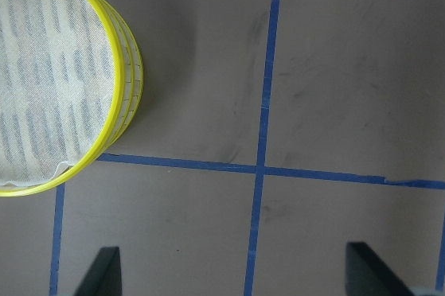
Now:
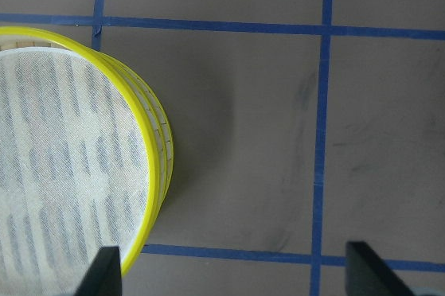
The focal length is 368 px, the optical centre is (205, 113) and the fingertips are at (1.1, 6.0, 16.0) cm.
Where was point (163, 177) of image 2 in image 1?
[130, 89]
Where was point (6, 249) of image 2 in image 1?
out of view
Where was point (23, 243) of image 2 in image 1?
[12, 137]
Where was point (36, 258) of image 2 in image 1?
[23, 149]
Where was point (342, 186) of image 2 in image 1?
[285, 109]
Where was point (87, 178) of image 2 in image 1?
[66, 84]
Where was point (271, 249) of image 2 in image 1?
[223, 160]
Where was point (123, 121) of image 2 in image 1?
[97, 37]
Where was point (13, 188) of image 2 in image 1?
[3, 91]
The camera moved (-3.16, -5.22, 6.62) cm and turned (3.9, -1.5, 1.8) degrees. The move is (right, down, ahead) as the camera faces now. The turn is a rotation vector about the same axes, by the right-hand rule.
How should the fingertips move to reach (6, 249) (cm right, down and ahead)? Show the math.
In image 1: out of view, so can't triangulate
Depth by eye ≈ 30.0 cm
Right of the camera = (x - centre x) · depth / focal length = (6 - 205) · 30.0 / 368 = -16.2 cm
Down from the camera = (y - centre y) · depth / focal length = (249 - 113) · 30.0 / 368 = 11.1 cm
From the fingertips = (right, down, depth) - fingertips = (-16.2, 11.1, 30.0) - (1.1, 6.0, 16.0) = (-17.3, 5.1, 14.0) cm
If I closed now, would that point be between the fingertips? no
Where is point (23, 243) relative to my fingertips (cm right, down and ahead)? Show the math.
In image 1: (12, 137)
Lens distortion: small
Without the rotation = (12, 137) rotated by (-3.9, 1.5, -1.8) degrees = (24, 168)
Shift in y = 168 - 243 = -75 px
Pixels from centre = 168 - 113 = 55 px
Depth = (focal length · move down - pixels from centre · move ahead) / shift = (368 · (-5.22) - 55 · 6.62) / (-75) = (-1920.96 - 364.1) / (-75) = -2285.06 / (-75) = 30.5 cm
Right of the camera = (x - centre x) · depth / focal length = (23 - 205) · 30.5 / 368 = -15.1 cm
Down from the camera = (y - centre y) · depth / focal length = (243 - 113) · 30.5 / 368 = 10.8 cm
From the fingertips = (right, down, depth) - fingertips = (-15.1, 10.8, 30.5) - (1.1, 6.0, 16.0) = (-16.2, 4.8, 14.5) cm
If I closed now, would that point be between the fingertips? no
